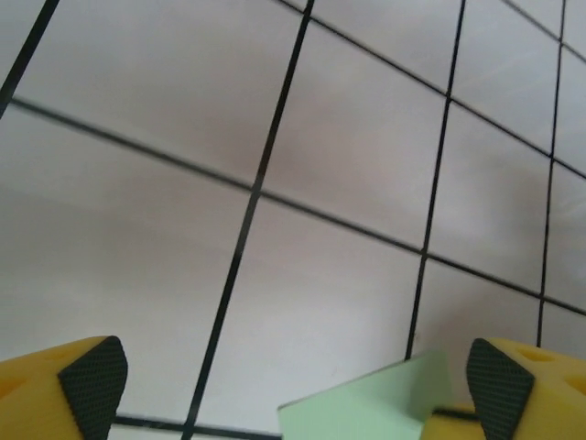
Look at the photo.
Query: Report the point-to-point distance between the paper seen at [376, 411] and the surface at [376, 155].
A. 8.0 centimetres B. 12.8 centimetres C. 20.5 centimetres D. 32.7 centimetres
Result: B. 12.8 centimetres
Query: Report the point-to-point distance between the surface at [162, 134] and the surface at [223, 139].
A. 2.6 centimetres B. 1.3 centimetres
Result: A. 2.6 centimetres
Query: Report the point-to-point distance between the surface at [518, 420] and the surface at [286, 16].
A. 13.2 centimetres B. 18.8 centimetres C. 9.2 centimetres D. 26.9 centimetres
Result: B. 18.8 centimetres
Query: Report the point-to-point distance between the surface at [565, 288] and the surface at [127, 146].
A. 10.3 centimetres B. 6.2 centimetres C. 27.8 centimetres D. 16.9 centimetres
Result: C. 27.8 centimetres
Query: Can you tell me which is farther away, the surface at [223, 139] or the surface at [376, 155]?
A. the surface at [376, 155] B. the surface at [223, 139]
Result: A. the surface at [376, 155]
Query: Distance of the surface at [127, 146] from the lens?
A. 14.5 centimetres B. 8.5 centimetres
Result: A. 14.5 centimetres
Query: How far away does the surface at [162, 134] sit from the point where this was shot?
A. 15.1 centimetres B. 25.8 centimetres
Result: A. 15.1 centimetres
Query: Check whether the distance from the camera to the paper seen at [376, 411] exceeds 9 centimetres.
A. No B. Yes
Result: B. Yes
